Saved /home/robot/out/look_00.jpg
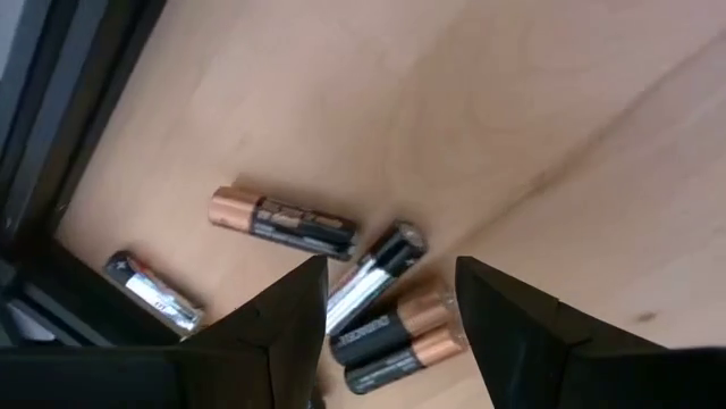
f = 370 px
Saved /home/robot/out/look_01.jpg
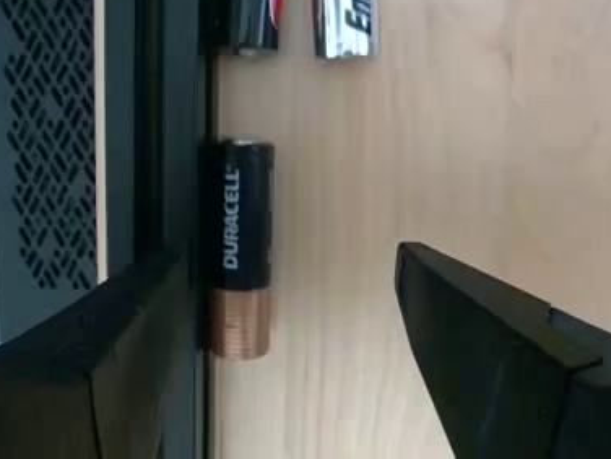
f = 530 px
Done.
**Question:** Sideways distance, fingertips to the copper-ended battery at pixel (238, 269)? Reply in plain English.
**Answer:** 1.4 cm left, approximately.

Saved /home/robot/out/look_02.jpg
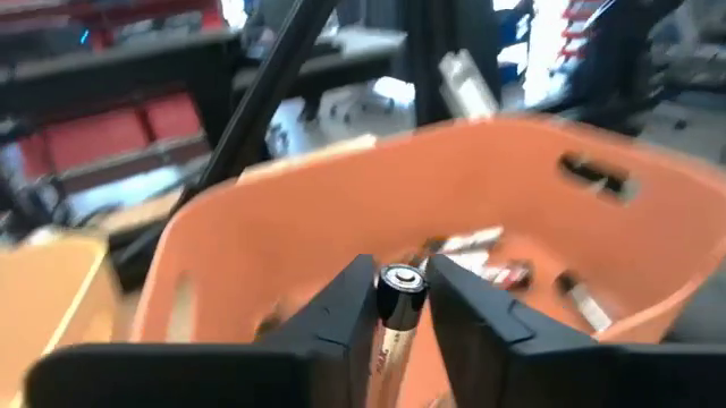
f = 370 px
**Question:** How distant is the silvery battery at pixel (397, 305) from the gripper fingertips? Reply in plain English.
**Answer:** Estimated at 2.1 cm.

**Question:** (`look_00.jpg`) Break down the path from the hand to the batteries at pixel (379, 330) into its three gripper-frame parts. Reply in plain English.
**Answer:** To get to the batteries at pixel (379, 330): 0.6 cm left, 2.6 cm down and 0.7 cm forward.

